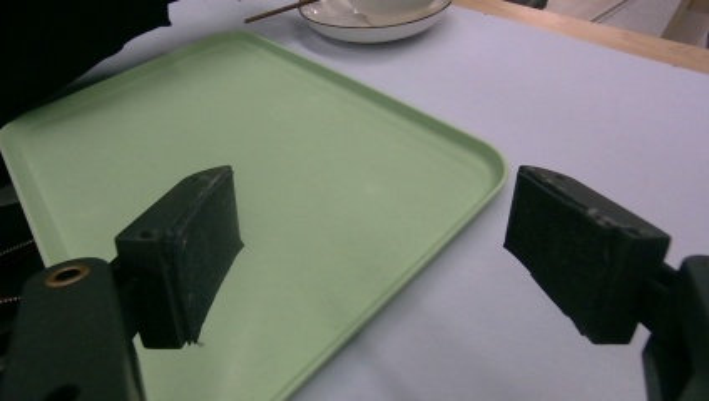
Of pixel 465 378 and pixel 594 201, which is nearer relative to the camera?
pixel 594 201

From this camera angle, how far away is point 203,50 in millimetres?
423

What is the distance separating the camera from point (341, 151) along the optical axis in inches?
11.00

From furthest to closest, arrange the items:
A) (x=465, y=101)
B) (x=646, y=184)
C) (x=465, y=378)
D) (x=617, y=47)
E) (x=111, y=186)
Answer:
(x=617, y=47) > (x=465, y=101) > (x=111, y=186) > (x=646, y=184) > (x=465, y=378)

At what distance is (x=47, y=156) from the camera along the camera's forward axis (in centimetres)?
31.1

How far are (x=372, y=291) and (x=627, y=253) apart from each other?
0.461 ft

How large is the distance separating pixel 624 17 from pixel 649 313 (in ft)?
7.35

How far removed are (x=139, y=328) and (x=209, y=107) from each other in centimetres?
30.3

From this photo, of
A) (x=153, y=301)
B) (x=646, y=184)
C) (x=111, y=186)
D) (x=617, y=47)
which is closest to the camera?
(x=153, y=301)

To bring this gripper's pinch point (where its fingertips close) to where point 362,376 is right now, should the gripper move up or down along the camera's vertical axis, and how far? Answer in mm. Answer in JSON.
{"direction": "down", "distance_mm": 76}

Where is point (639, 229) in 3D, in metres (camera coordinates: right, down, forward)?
(0.055, 0.006, 0.070)

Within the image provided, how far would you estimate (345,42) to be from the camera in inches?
16.34

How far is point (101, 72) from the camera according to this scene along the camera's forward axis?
1.389 ft

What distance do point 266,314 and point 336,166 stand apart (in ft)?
0.39

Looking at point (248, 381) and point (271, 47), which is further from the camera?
point (271, 47)

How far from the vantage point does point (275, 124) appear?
31.1cm

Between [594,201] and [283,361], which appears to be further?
[283,361]

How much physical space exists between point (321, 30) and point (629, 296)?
1.298ft

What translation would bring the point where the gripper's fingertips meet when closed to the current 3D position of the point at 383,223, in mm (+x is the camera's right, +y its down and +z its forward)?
(10, 8, 115)

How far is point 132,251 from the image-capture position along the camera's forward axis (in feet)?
0.22

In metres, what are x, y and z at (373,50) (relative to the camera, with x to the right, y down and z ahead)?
(0.022, -0.162, 0.394)

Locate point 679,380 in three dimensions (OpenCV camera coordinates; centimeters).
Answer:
(5.6, 3.1, 6.2)

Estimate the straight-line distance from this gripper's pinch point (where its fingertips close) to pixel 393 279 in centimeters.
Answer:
9.7

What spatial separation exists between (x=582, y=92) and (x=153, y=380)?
37.0 cm

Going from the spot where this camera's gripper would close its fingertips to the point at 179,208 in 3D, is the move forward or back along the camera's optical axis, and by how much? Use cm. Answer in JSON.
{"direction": "back", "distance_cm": 3.4}

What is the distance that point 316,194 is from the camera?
0.822 ft

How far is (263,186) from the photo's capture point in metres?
0.26
